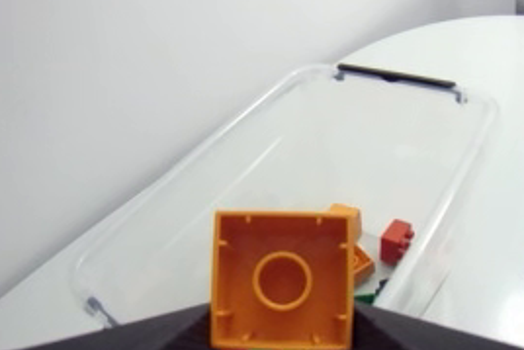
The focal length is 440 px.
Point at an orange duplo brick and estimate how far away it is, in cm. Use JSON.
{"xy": [284, 253], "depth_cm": 10.0}
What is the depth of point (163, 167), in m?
0.641
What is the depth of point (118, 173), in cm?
59.1
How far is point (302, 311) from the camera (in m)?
0.098
